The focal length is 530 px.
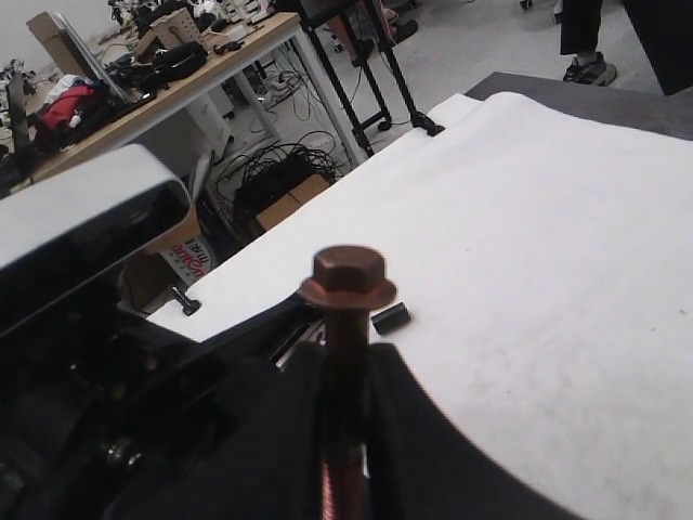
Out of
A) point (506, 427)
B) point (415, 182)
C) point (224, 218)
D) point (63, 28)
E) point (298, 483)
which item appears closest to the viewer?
point (298, 483)

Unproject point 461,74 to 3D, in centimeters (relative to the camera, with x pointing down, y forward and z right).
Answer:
(-78.6, 257.6, 55.0)

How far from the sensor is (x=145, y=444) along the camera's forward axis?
6.32 inches

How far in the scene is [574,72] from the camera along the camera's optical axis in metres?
1.946

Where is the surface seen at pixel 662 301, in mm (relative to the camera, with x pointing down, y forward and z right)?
(47, 390, 229)

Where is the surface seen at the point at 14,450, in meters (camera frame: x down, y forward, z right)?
(0.067, 0.168, -0.105)

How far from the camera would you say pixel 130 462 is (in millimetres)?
155

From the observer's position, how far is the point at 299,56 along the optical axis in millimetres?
1871

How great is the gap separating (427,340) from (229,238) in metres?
1.658

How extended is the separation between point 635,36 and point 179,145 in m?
2.154

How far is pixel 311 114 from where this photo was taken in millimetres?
2934

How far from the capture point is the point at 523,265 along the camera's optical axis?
474mm

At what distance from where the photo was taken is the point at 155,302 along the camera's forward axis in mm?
2034

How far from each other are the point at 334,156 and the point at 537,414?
2084mm

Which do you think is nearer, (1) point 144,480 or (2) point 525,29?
(1) point 144,480

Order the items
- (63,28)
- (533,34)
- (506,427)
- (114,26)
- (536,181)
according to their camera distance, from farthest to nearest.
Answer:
(114,26), (533,34), (63,28), (536,181), (506,427)

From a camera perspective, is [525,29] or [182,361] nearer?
[182,361]

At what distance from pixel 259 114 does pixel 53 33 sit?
1309 millimetres

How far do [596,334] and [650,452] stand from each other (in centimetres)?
9.3

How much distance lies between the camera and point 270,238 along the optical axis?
0.701m

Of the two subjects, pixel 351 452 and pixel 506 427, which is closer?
pixel 351 452

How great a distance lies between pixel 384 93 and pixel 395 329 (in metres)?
2.431

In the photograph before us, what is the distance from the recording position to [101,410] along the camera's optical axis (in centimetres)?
16.0
